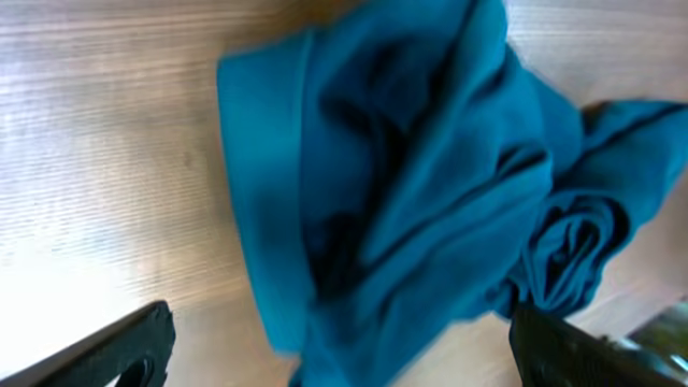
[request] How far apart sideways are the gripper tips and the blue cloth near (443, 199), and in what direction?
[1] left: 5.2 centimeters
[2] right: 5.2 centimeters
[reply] [2]
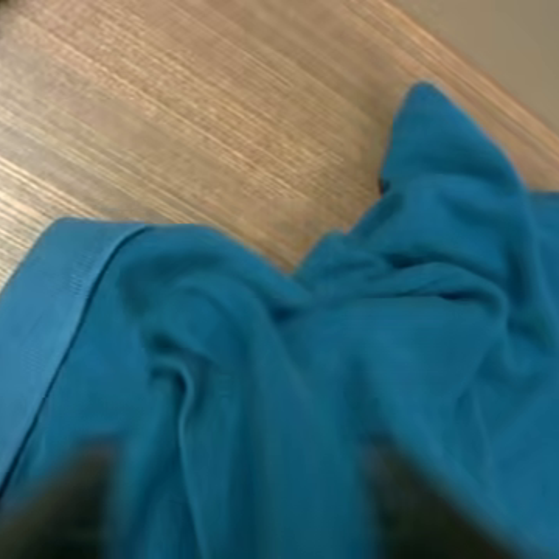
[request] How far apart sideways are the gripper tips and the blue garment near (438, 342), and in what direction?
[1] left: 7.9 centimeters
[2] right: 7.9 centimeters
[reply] [2]
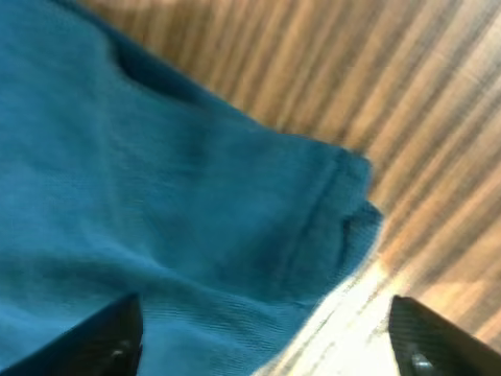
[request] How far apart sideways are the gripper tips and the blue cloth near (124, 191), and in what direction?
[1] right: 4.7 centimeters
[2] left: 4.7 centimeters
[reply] [2]
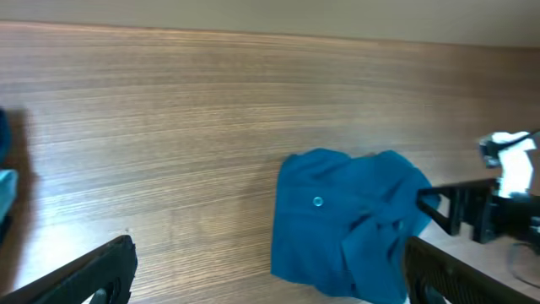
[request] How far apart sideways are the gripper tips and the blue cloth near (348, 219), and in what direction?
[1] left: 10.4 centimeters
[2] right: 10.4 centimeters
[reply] [2]
